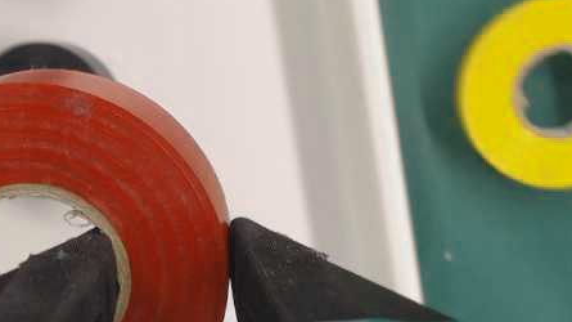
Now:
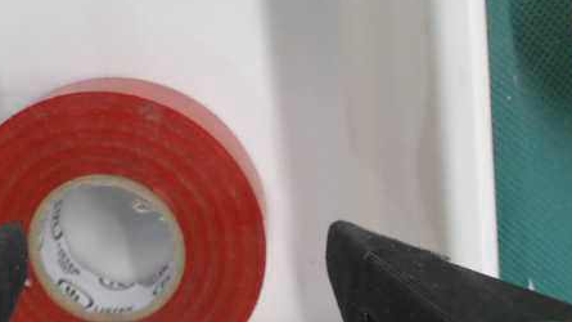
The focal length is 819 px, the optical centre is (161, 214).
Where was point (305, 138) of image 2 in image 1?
[312, 178]
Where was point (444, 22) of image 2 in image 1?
[368, 113]
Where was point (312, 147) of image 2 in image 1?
[316, 183]
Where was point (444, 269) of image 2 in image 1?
on the gripper
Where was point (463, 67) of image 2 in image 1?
[379, 134]
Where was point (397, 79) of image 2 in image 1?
[353, 142]
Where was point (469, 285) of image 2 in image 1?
on the gripper
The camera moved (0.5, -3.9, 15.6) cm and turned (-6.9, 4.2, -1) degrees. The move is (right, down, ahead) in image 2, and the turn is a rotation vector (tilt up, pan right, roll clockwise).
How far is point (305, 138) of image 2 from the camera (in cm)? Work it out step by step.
Match in image 1: (312, 178)
Lens distortion: small
With the camera's turn undone = (312, 178) rotated by (6.9, -4.2, 1) degrees = (254, 81)
Parallax in y = 81 - 138 = -57 px
Pixels from centre = 81 - 214 = -133 px
Depth = (focal length * move down - pixels from centre * move ahead) / parallax = (819 * (-3.9) - (-133) * 15.6) / (-57) = (-3194.1 - (-2074.8)) / (-57) = -1119.3 / (-57) = 19.6 cm
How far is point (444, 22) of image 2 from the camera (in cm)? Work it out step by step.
Match in image 1: (368, 113)
Lens distortion: small
With the camera's turn undone = (368, 113) rotated by (6.9, -4.2, 1) degrees = (312, 16)
Parallax in x = 312 - 444 = -132 px
Pixels from centre = 312 - 161 = 151 px
Depth = (focal length * move right - pixels from centre * move ahead) / parallax = (819 * 0.5 - 151 * 15.6) / (-132) = (409.5 - 2355.6) / (-132) = -1946.1 / (-132) = 14.7 cm
